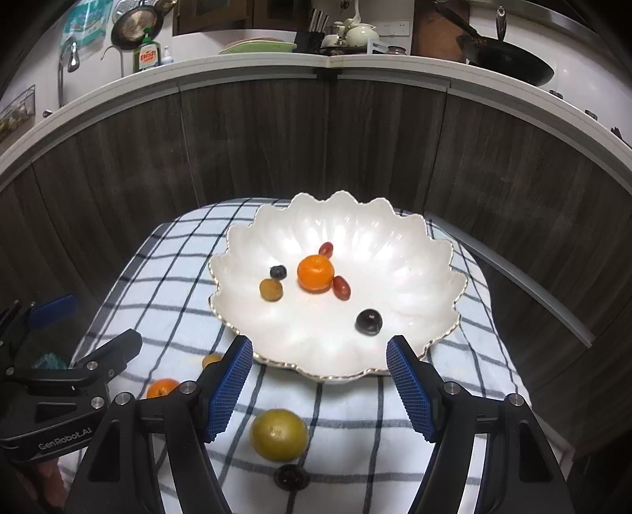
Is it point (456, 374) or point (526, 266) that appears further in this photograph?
point (526, 266)

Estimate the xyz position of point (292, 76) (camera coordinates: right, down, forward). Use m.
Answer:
(-0.077, -0.545, 0.512)

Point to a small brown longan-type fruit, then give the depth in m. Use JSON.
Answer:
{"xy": [271, 290], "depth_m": 0.278}

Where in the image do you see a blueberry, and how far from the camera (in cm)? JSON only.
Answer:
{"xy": [277, 272], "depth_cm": 31.1}

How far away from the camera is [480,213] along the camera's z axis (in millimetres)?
453

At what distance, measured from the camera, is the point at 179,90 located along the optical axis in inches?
14.31

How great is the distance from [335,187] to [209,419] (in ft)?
2.697

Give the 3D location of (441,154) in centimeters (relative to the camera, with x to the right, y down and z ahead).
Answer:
(28.2, -27.1, 46.3)

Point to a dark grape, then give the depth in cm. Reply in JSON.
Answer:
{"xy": [368, 322], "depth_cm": 24.7}

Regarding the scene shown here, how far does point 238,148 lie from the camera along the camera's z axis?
0.563 m

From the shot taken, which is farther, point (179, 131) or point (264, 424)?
point (179, 131)

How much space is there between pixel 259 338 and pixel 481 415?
206 mm

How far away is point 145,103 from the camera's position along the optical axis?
0.330m

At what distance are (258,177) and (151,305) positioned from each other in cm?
50.4

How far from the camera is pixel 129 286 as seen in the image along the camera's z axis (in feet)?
0.966

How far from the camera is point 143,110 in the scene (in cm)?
33.7

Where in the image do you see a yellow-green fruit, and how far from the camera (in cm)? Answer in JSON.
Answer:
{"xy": [279, 435], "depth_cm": 14.8}

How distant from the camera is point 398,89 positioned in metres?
0.449

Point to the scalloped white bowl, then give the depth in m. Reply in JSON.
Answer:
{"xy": [435, 253], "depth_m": 0.289}

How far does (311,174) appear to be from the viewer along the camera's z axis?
0.780 m

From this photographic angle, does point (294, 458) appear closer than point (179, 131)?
Yes

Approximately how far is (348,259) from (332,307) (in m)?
0.092
